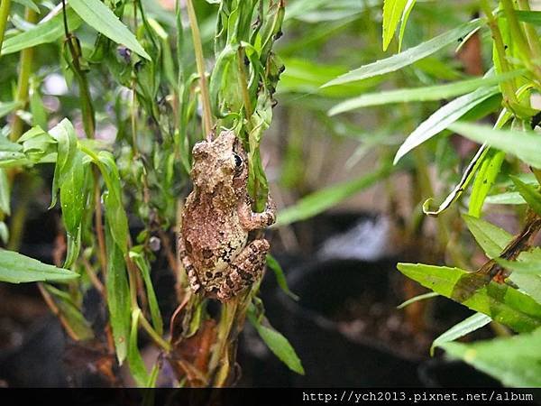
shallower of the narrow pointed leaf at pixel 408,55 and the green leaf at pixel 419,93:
The green leaf.
